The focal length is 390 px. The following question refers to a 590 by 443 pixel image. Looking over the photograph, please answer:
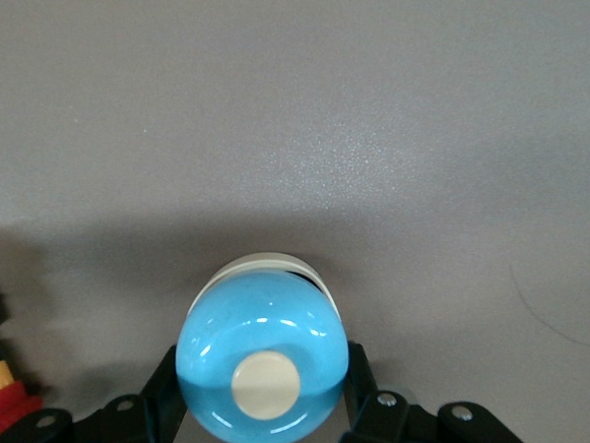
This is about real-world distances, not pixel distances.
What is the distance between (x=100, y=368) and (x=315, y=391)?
3.43 inches

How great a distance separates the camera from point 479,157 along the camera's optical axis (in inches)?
6.05

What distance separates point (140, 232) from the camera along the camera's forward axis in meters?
0.150

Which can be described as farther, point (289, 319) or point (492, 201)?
point (492, 201)

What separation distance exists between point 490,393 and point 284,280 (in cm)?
9.9

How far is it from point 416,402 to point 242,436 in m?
0.074

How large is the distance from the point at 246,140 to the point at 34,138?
81 mm

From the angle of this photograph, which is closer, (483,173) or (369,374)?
(369,374)

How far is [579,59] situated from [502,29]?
0.108ft

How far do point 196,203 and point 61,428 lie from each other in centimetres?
8.2

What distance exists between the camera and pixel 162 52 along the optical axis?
14.9cm

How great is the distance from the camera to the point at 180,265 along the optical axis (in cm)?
15.1

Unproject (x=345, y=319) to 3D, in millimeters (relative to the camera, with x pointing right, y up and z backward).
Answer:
(20, -38, -154)

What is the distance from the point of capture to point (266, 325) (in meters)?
0.118

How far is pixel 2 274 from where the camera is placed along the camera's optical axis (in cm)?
14.9

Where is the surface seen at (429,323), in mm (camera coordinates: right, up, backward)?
(53, -40, -155)

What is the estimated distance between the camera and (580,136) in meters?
0.155

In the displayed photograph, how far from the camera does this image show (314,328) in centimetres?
12.2

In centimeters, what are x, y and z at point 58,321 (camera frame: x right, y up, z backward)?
(-9.1, -3.9, -15.0)

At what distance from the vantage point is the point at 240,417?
0.390 ft
